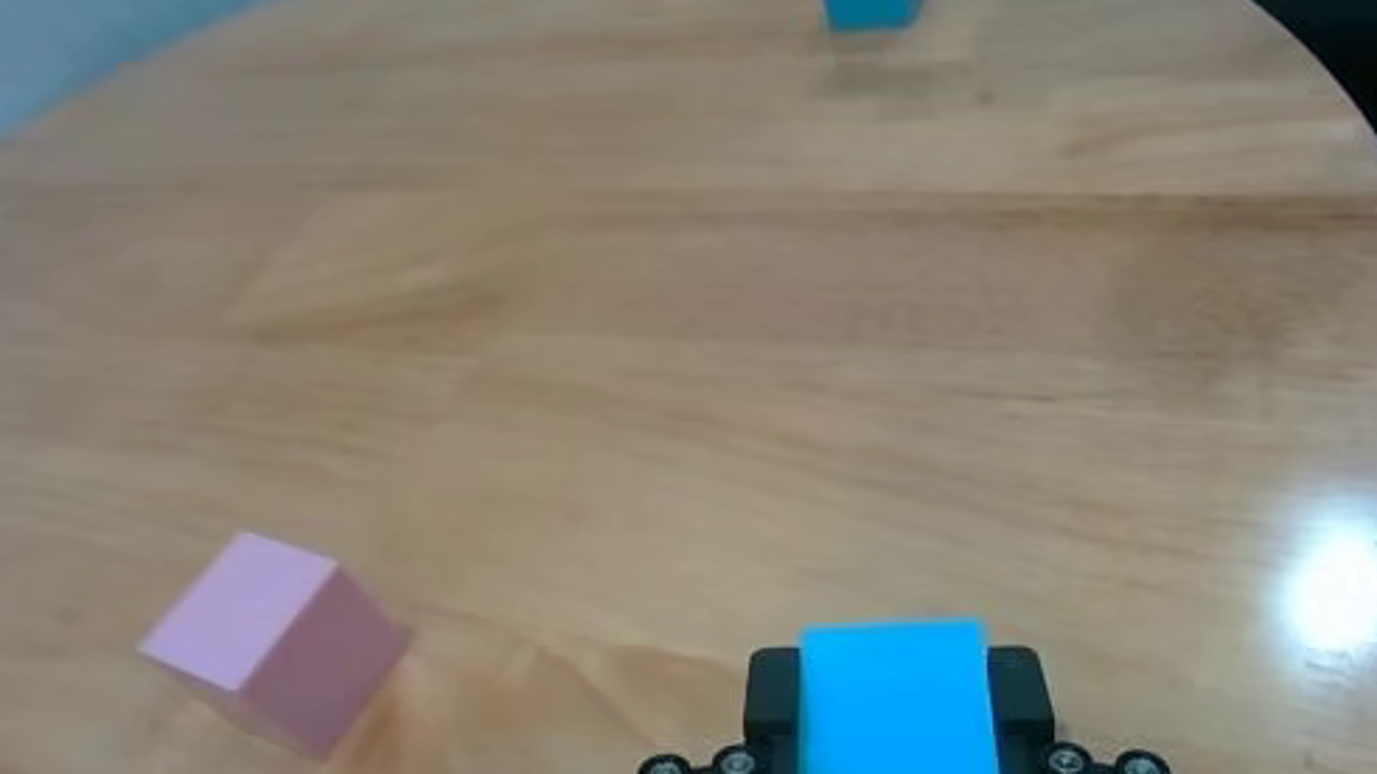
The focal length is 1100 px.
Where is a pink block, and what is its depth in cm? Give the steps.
Position in the image: (284, 643)
Edge pixels: (198, 579), (367, 700)
Span in the image = √((367 - 198)² + (700 - 579)²) = 208 px
Physical span ≈ 4.2 cm
Depth = focal length × physical span / span in the image = 1100 × 4.2 / 208 = 22.2 cm
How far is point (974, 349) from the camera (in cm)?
26.3
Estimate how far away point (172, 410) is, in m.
0.32
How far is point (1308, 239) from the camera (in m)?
0.26
